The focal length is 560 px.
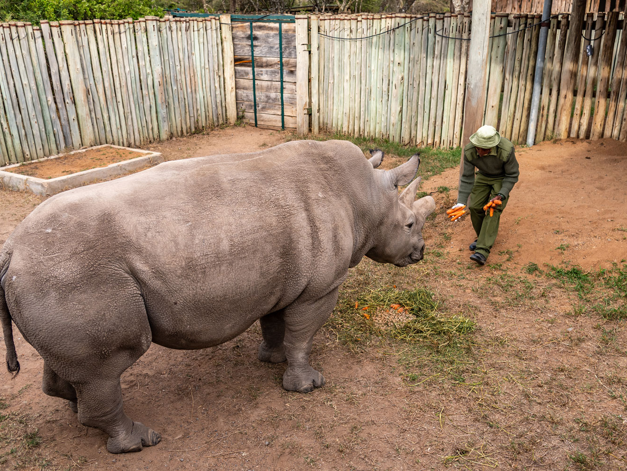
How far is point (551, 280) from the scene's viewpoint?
6.64 meters

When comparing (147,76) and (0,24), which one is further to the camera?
(147,76)

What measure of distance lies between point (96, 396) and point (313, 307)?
170cm

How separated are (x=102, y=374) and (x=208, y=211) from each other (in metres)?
1.26

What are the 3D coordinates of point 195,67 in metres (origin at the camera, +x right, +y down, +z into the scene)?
(-2.73, -3.89, 12.94)

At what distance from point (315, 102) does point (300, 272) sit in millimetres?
9232

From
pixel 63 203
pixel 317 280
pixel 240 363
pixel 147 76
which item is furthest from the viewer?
pixel 147 76

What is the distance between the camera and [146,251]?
11.6 ft

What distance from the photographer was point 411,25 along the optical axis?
35.8 feet

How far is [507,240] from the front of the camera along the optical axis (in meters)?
7.49

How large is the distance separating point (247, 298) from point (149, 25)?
9.82 metres

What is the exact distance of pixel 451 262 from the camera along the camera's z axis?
7.31 meters

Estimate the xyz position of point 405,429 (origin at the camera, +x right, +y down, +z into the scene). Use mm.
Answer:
(723, 1516, 4342)

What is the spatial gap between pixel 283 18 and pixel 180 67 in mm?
2968

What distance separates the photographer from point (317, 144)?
4.61m

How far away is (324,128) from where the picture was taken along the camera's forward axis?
13.0m

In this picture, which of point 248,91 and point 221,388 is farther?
point 248,91

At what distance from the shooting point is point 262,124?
13918 mm

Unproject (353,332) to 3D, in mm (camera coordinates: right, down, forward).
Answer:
(409, 999, 5737)

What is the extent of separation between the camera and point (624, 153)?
954cm

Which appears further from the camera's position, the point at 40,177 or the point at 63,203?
the point at 40,177

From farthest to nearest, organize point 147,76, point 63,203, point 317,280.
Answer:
point 147,76
point 317,280
point 63,203

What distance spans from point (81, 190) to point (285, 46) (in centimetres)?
993
